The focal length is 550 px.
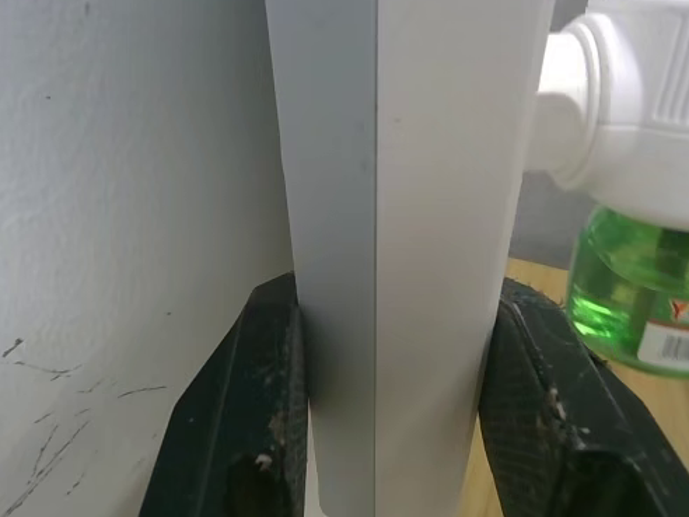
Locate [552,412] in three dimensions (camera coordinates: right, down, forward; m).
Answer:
(0.023, 0.017, 0.062)

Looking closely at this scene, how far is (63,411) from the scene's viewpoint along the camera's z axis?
0.287 ft

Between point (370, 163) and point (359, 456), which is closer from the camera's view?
point (370, 163)

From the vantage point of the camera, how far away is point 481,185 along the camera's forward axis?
2.58 inches

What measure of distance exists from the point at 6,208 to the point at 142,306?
0.031 metres

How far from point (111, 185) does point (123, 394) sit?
37mm

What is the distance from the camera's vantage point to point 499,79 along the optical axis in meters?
0.061

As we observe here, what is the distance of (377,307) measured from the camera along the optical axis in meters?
0.074

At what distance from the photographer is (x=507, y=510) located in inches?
2.92

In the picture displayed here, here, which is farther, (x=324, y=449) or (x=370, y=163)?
(x=324, y=449)

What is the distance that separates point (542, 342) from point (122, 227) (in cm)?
6.7

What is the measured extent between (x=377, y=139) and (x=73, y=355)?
60mm

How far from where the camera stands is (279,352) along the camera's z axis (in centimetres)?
7.1

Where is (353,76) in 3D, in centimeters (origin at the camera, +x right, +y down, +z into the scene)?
(0.1, -2.0, 6.1)

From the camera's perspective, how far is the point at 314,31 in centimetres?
6.0

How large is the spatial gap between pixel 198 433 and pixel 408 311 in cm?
3.0

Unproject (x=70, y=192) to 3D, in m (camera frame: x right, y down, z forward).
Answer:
(-0.041, -0.010, 0.081)

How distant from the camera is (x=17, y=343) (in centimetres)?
7.8

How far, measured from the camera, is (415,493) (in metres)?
0.096

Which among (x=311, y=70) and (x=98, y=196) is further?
(x=98, y=196)
